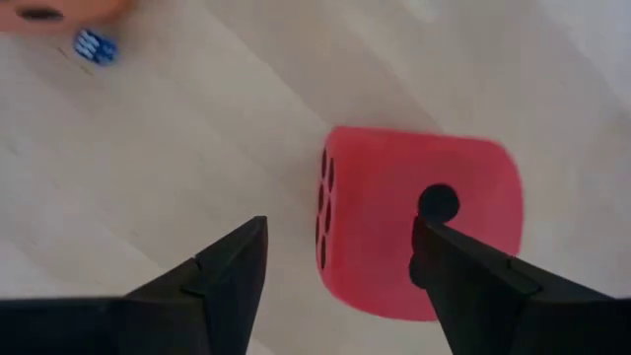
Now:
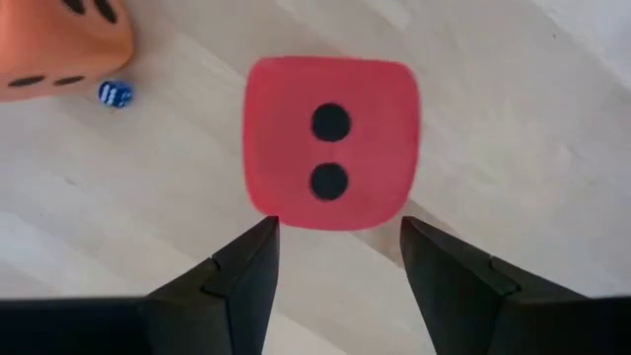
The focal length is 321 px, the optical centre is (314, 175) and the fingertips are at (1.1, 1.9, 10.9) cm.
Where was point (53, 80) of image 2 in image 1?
[20, 8]
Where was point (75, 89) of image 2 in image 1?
[46, 31]
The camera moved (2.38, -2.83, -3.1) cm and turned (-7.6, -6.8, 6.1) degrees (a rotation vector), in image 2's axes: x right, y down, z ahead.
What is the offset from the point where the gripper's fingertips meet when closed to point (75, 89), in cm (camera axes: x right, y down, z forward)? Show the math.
Match in image 1: (46, 31)
Lens distortion: small
Corrected for the turn = (46, 31) rotated by (7.6, 6.8, -6.1) degrees = (76, 20)
Disparity in y = 20 - 89 = -69 px
Pixels from centre = 20 - 175 = -155 px
Depth = (focal length × move down - pixels from centre × move ahead) / disparity = (321 × (-2.83) - (-155) × (-3.1)) / (-69) = (-908.43 - 480.5) / (-69) = -1388.93 / (-69) = 20.1 cm
Right of the camera ≈ -15.1 cm
Down from the camera ≈ -5.5 cm
Offset = (right, down, depth) - fingertips = (-15.1, -5.5, 20.1) - (1.1, 1.9, 10.9) = (-16.2, -7.4, 9.2) cm
Would the fingertips close on that exact spot? no
